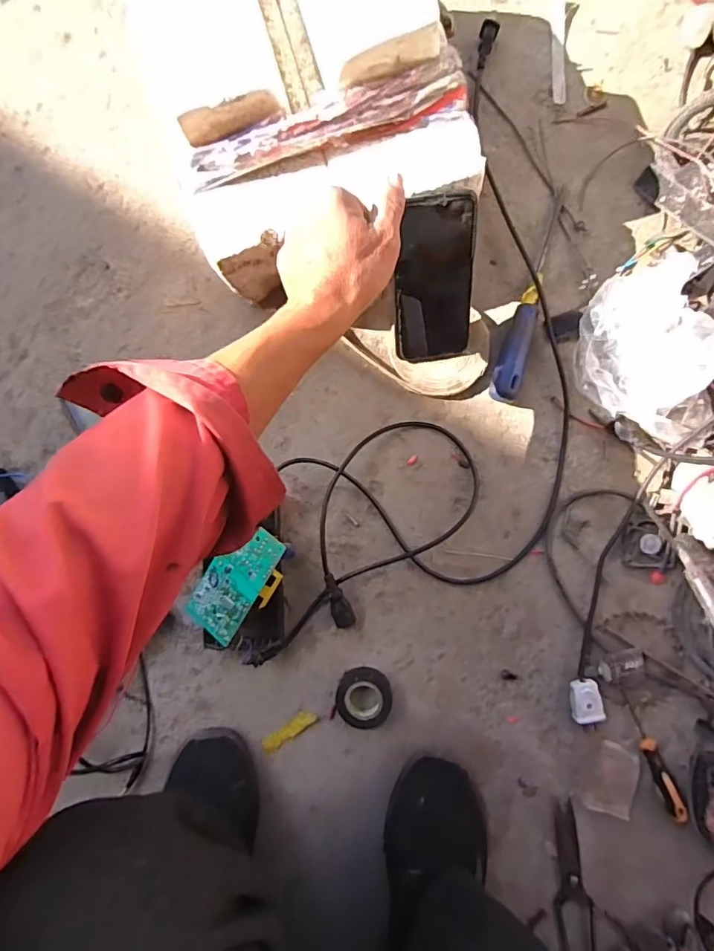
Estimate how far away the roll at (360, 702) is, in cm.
55.2
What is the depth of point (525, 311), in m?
0.541
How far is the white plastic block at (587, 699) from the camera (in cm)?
54.1
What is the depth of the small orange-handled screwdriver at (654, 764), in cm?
53.6
